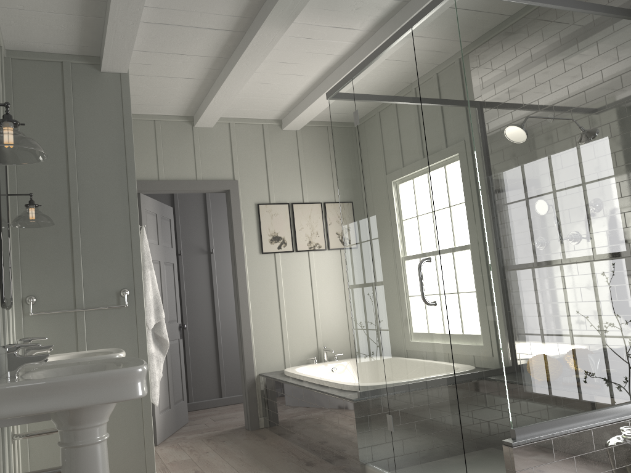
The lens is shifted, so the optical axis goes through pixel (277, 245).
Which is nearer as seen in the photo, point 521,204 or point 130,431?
point 521,204

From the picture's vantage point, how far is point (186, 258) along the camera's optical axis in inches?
236

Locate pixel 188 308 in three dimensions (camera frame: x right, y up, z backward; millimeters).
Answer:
(-973, -690, -5940)

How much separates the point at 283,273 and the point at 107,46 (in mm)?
2493

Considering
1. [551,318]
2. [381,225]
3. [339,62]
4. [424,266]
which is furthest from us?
[339,62]

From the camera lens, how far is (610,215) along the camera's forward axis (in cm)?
249

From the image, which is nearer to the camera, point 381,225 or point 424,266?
point 424,266

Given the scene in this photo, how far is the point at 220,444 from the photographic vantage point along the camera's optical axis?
428 cm

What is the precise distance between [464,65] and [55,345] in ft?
8.90

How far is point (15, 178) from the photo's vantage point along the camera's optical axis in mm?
3311

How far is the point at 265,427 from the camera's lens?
470cm

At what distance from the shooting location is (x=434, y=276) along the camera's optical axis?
254 cm

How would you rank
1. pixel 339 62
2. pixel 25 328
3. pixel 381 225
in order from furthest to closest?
pixel 339 62
pixel 25 328
pixel 381 225

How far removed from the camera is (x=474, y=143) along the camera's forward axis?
2258 mm

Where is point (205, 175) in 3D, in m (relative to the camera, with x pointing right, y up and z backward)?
(-0.64, 0.61, -4.83)

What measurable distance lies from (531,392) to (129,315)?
2339 millimetres

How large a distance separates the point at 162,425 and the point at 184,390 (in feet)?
2.13

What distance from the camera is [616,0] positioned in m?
2.90

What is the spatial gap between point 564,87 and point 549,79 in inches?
3.4

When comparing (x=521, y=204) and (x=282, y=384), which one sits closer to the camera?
(x=521, y=204)

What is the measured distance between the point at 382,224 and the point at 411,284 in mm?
391

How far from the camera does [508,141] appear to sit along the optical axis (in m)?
2.33

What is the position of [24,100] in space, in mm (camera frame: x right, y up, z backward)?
(-1575, 902, -3400)
